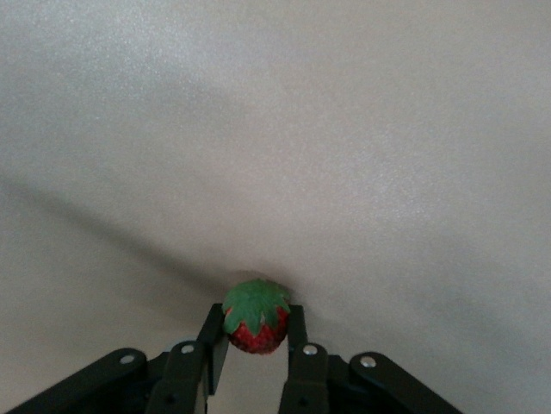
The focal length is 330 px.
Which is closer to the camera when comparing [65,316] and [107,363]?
[107,363]

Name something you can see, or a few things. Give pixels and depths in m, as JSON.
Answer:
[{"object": "strawberry", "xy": [256, 316], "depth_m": 0.137}]

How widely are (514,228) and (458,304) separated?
4.4 cm

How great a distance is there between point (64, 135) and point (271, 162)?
8.9 cm

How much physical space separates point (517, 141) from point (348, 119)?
0.078 metres

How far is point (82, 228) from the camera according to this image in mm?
147

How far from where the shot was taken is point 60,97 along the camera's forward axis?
138mm

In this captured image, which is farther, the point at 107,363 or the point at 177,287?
the point at 177,287

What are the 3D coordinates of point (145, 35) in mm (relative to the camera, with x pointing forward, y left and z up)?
(136, 54, 72)

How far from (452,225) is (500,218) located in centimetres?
2.3

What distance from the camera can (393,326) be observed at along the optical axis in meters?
0.160

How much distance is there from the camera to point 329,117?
0.144 m

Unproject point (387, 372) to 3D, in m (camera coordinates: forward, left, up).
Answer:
(0.104, -0.035, -0.051)

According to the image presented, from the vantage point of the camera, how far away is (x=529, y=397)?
169mm

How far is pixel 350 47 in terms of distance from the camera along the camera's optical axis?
14.0cm

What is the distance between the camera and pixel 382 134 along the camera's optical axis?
14.6cm

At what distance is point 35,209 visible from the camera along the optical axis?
0.475 ft
